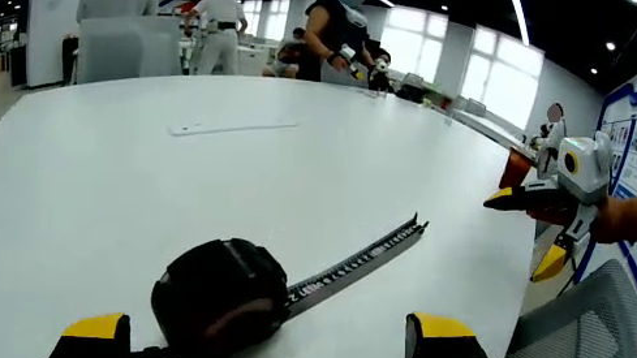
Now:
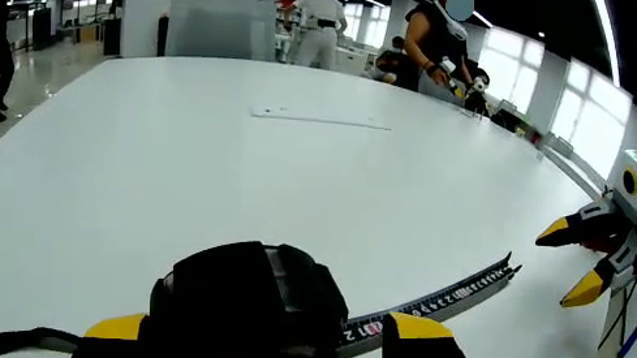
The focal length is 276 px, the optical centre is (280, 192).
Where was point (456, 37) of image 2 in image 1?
[356, 24]
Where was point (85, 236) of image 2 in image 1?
[61, 270]
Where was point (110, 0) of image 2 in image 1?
[13, 26]
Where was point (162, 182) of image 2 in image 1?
[111, 210]
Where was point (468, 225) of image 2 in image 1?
[376, 197]
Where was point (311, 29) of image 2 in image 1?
[212, 32]
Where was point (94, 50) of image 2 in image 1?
[1, 81]
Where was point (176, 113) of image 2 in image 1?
[103, 143]
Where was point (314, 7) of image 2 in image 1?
[214, 10]
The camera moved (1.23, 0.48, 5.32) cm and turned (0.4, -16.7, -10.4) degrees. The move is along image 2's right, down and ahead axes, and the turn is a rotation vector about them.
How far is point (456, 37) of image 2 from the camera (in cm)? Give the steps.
Match in image 1: (356, 24)
Lens distortion: too large to triangulate
Estimated depth ≈ 112.4 cm
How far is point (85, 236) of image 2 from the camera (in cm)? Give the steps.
Match in image 1: (61, 270)
Lens distortion: too large to triangulate
Estimated depth ≈ 18.3 cm
